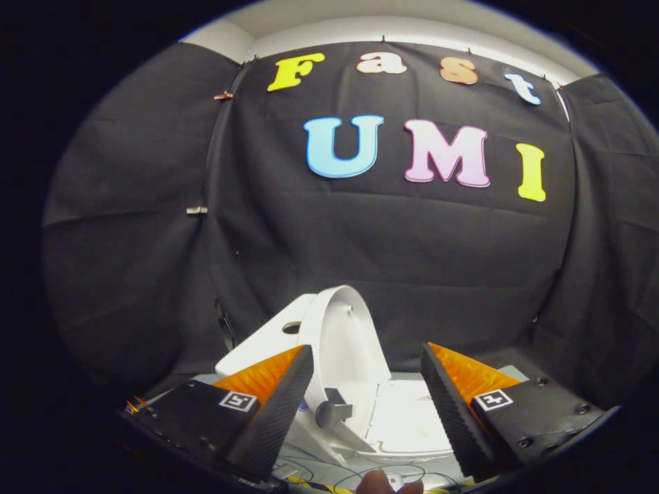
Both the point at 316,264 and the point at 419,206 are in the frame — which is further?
the point at 316,264

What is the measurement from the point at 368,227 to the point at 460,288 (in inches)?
19.94

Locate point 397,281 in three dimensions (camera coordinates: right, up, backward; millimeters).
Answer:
(285, -169, -893)

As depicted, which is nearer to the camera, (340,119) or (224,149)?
(340,119)

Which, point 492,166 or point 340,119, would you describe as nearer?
point 492,166

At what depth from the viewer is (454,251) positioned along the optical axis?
0.792m

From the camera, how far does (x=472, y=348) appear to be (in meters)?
0.869

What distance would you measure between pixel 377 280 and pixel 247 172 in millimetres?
845

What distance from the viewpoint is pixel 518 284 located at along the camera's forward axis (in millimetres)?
721

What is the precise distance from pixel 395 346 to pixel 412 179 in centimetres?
90.8

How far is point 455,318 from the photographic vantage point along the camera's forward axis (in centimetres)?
85.2

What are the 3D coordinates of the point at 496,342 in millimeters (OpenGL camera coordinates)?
(869, -606, -824)

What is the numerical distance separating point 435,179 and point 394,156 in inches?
7.68

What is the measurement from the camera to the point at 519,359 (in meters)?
0.773

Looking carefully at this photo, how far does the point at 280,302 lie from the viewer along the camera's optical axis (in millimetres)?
1089

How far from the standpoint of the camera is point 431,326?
0.893 metres

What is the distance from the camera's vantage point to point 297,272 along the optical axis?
101.8 centimetres

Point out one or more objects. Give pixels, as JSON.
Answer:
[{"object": "seat", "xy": [406, 418]}, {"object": "raised toilet lid", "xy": [344, 343]}]
